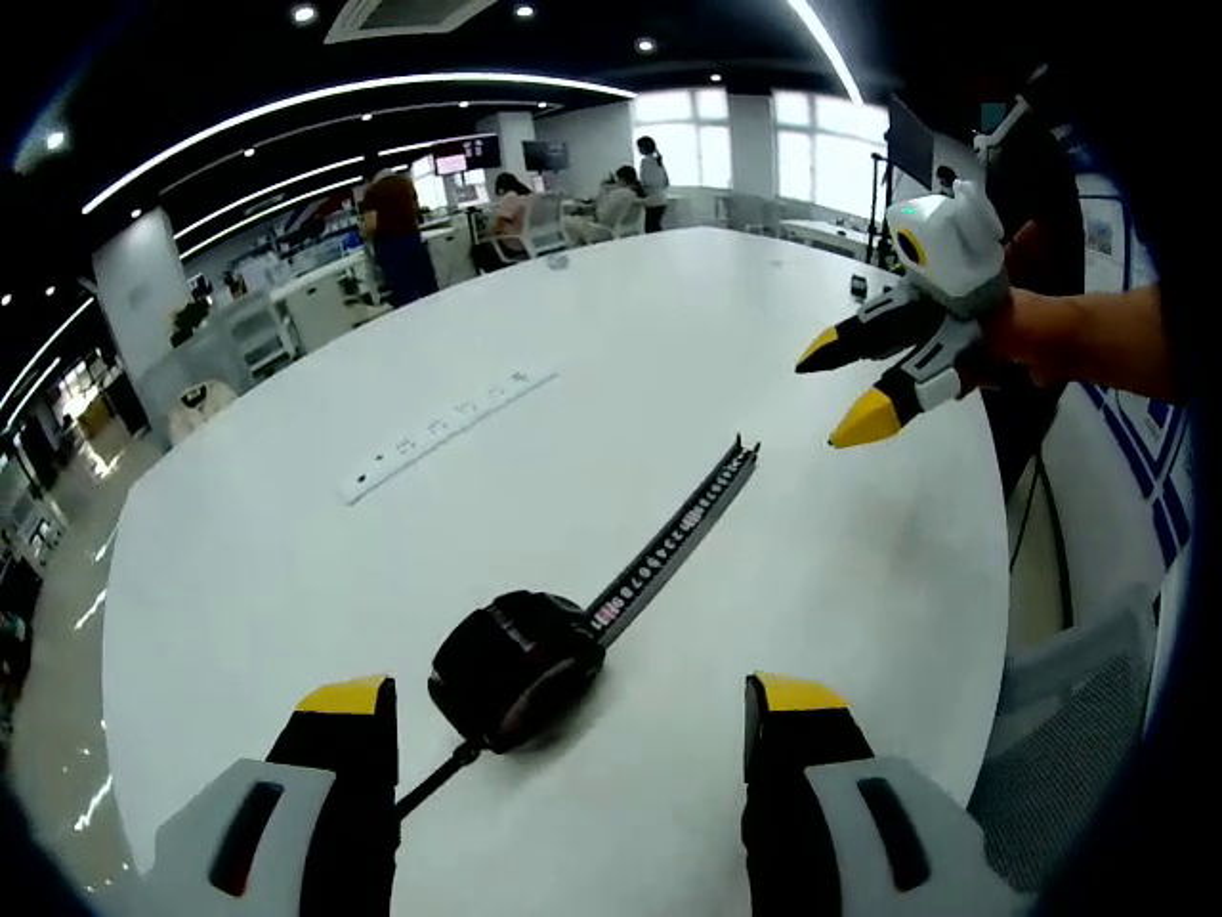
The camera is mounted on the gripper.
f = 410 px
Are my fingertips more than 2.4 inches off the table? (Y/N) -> Y
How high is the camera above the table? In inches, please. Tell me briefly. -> The lens's height over the table is 9.4 inches.
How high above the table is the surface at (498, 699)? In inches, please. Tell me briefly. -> The surface at (498, 699) is 2.8 inches above the table.
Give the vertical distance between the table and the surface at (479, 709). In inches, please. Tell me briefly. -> The surface at (479, 709) is 2.7 inches above the table.
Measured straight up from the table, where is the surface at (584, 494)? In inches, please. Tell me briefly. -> Measured up from the table, the surface at (584, 494) is at 0.0 inches.
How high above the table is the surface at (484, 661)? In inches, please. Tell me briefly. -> Measured up from the table, the surface at (484, 661) is at 3.2 inches.
